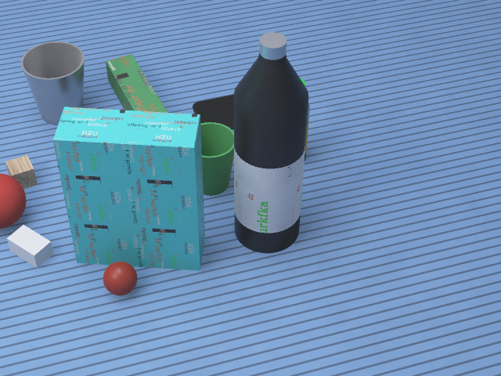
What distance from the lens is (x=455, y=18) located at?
1.57 metres

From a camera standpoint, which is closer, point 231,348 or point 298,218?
point 231,348

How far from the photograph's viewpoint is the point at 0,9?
1.57 metres

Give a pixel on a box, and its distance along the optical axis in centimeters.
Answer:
(133, 186), 105.9 centimeters

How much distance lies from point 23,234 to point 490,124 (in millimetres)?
712

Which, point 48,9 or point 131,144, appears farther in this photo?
point 48,9

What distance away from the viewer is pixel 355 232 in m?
1.21

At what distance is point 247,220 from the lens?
1151mm

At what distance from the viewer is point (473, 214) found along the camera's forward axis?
123.7 centimetres

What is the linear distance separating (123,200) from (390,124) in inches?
18.94

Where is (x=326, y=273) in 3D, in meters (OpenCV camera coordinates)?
(0.098, 0.111, 1.160)

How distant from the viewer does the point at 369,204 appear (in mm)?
1248

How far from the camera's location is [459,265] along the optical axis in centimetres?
117.2

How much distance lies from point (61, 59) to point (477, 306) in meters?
0.71

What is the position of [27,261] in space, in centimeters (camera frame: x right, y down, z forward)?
(-29.2, 9.6, 116.8)

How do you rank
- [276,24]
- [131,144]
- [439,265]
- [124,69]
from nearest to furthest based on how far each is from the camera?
[131,144]
[439,265]
[124,69]
[276,24]

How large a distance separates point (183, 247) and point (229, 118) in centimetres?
29.8

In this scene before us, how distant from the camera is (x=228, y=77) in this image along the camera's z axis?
56.93 inches
